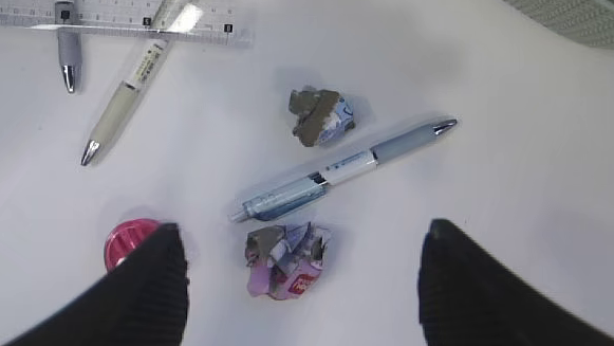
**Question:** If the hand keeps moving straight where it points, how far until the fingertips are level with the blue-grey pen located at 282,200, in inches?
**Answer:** 6.4 in

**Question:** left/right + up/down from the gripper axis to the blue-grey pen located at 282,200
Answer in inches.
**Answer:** left 0.3 in and down 3.7 in

